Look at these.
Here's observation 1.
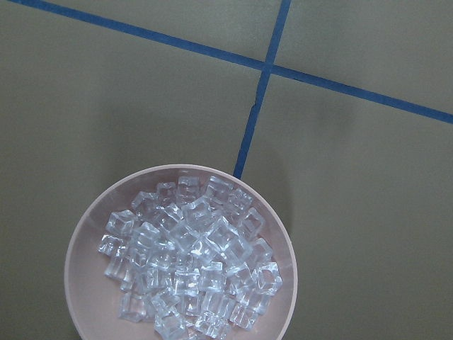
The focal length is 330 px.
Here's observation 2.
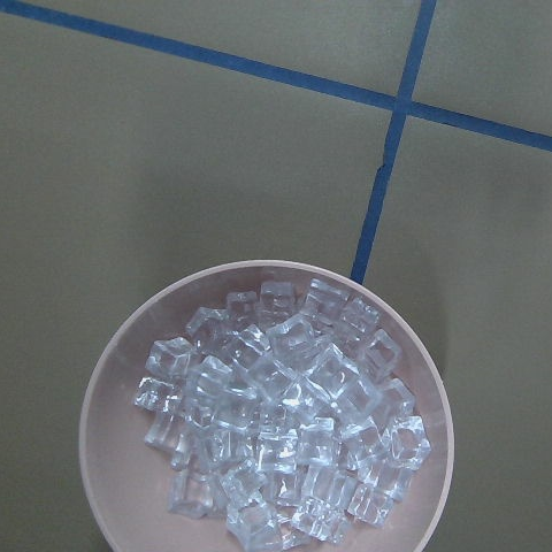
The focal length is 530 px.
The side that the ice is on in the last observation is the right.
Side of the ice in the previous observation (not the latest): left.
